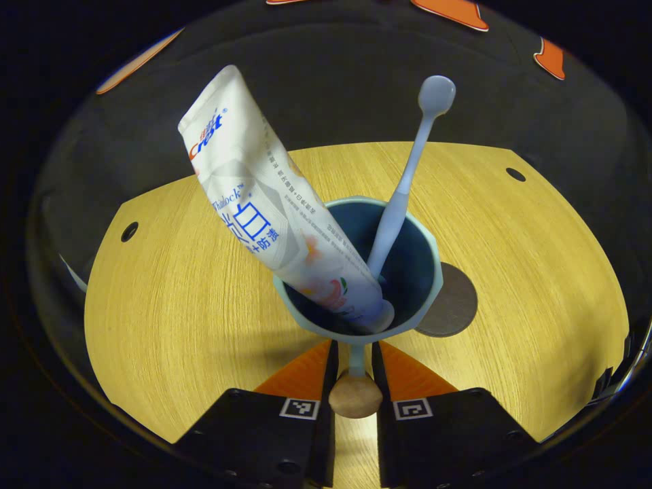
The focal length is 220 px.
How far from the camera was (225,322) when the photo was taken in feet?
0.693

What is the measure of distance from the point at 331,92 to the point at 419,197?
268 millimetres

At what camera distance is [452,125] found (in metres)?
0.338

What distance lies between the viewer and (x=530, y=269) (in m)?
0.193

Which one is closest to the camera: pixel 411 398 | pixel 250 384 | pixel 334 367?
pixel 411 398

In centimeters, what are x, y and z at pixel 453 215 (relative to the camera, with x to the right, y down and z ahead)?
(17.7, -4.8, 26.4)

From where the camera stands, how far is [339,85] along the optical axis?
0.288m

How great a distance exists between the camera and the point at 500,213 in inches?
10.12

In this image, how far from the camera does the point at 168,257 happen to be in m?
0.276

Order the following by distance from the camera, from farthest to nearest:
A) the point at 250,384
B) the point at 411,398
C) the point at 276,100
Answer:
the point at 276,100
the point at 250,384
the point at 411,398

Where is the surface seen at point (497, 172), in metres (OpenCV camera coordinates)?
(0.345, -0.174, 0.320)

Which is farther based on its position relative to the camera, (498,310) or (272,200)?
(498,310)

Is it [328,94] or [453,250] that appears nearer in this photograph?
[453,250]

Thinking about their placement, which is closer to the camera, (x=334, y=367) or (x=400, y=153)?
(x=334, y=367)

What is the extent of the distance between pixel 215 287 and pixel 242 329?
0.230ft

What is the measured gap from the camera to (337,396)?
0.246ft

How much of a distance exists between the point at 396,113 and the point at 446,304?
1.358 ft

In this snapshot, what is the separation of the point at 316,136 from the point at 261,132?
1.247ft

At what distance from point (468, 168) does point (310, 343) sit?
426 millimetres

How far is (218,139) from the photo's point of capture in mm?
61

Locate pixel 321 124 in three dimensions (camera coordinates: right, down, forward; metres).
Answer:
(-0.016, -0.266, 0.367)

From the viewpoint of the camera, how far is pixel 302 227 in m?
0.085

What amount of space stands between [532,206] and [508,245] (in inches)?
6.13
